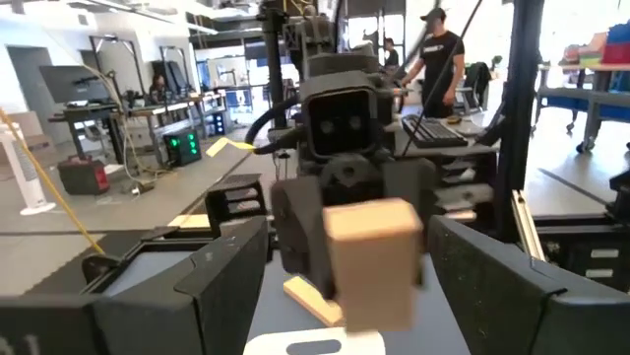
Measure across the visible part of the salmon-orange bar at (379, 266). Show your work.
Actual size ~ 3.0 cm
Endpoints: (333, 273), (417, 261)
Apparent size = sqrt((417 - 333)**2 + (273 - 261)**2) = 85 px
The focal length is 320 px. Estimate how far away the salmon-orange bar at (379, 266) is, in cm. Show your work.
Depth = focal length * actual size / apparent size = 320 * 3.0 / 85 = 11.3 cm
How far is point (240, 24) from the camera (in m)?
5.102
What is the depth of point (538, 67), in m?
0.501
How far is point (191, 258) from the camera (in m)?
0.075
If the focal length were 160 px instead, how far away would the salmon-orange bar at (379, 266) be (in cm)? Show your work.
Depth = focal length * actual size / apparent size = 160 * 3.0 / 85 = 5.6 cm
